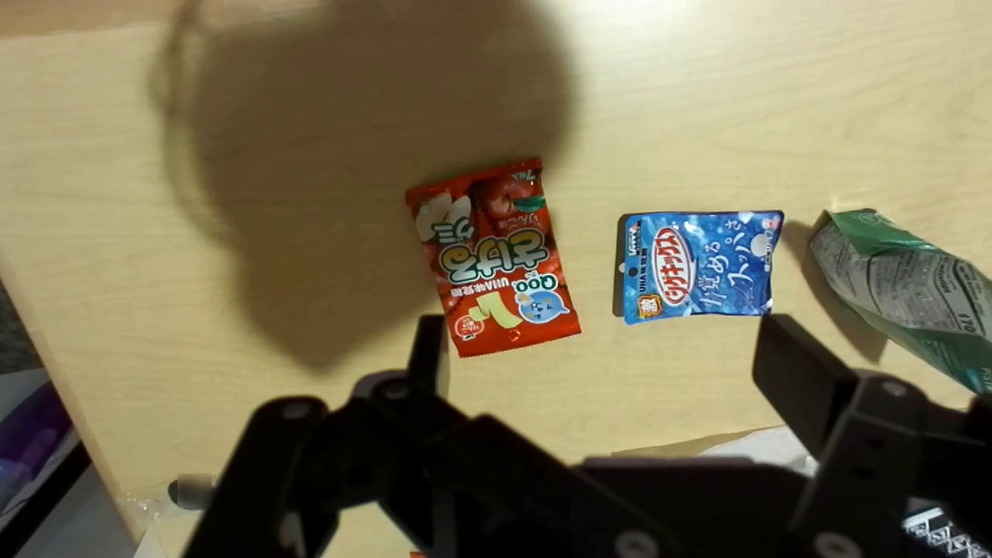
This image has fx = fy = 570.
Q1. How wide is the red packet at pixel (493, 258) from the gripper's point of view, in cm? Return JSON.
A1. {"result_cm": 9.3}

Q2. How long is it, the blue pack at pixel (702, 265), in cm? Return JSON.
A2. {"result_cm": 11.8}

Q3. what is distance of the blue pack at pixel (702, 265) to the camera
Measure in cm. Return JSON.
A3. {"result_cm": 43.3}

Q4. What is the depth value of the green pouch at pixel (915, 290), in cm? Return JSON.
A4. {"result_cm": 33.4}

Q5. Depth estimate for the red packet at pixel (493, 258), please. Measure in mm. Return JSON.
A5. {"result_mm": 417}

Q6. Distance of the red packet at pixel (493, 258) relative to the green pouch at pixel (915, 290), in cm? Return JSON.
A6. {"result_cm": 26.3}

